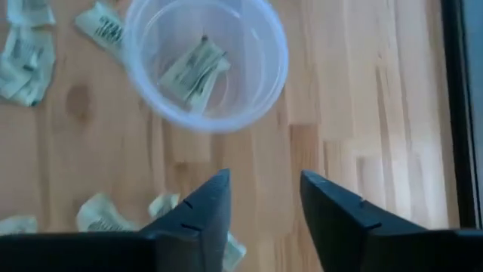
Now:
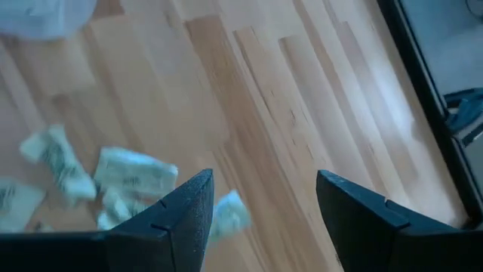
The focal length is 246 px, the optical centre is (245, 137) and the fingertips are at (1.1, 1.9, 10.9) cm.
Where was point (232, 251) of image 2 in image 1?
out of view
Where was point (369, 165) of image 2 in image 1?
out of view
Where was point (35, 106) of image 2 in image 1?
[164, 170]
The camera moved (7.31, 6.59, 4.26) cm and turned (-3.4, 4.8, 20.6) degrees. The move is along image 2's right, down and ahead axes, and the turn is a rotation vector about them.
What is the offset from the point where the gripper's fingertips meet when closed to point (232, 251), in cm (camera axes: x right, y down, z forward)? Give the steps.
In image 1: out of view, so can't triangulate
Estimated depth ≈ 22.0 cm
Right of the camera = (x − centre x) × depth / focal length = (232 − 245) × 22.0 / 246 = -1.2 cm
Down from the camera = (y − centre y) × depth / focal length = (251 − 137) × 22.0 / 246 = 10.2 cm
Offset = (right, down, depth) − fingertips = (-1.2, 10.2, 22.0) − (1.1, 1.9, 10.9) = (-2.3, 8.3, 11.1) cm
Would the fingertips close on that exact spot? no
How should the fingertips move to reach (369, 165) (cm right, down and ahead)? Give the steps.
In image 1: out of view, so can't triangulate
Estimated depth ≈ 29.6 cm
Right of the camera = (x − centre x) × depth / focal length = (369 − 245) × 29.6 / 246 = 14.9 cm
Down from the camera = (y − centre y) × depth / focal length = (165 − 137) × 29.6 / 246 = 3.4 cm
Offset = (right, down, depth) − fingertips = (14.9, 3.4, 29.6) − (1.1, 1.9, 10.9) = (13.8, 1.5, 18.7) cm
Would the fingertips close on that exact spot? no
